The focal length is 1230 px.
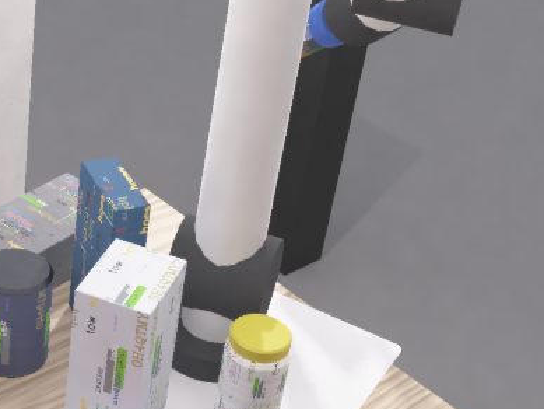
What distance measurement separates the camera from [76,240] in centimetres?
125.9

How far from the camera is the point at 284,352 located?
1.145m

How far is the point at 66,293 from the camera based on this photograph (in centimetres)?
132.7

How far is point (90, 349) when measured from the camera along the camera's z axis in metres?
1.075

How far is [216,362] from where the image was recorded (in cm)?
122.3

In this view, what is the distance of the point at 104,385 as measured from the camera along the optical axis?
3.578 feet

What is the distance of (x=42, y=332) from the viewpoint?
1.187 meters

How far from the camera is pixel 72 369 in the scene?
1.093 m

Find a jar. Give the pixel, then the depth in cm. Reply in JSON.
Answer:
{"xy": [253, 373], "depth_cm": 114.2}
